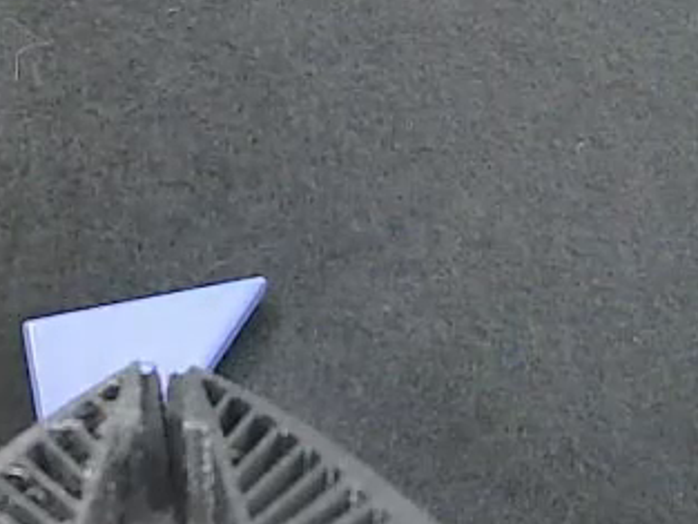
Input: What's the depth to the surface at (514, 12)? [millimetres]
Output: Looks like 246 mm.
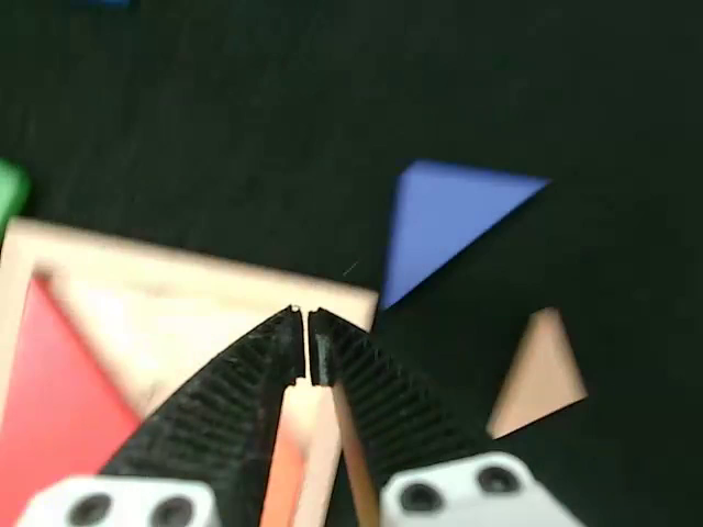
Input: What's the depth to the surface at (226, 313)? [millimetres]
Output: Looks like 173 mm.
